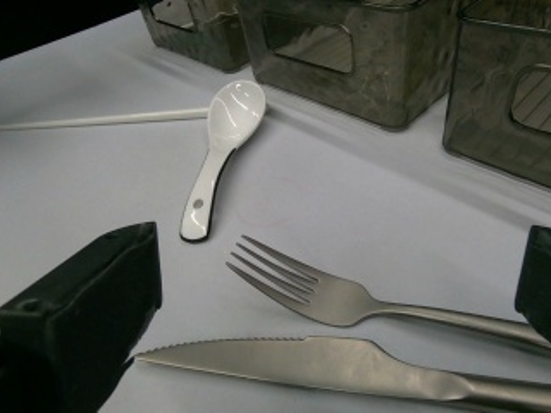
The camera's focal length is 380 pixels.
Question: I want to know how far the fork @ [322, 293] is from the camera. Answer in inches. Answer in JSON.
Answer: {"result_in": 6.4}

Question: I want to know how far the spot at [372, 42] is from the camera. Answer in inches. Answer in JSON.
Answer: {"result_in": 8.2}

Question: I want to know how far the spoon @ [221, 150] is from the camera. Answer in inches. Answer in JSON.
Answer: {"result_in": 9.5}

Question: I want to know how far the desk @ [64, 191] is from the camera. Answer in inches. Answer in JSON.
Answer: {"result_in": 10.3}

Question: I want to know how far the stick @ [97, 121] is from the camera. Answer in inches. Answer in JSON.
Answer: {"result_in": 12.9}

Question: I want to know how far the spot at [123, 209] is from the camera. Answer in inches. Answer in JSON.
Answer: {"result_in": 9.3}

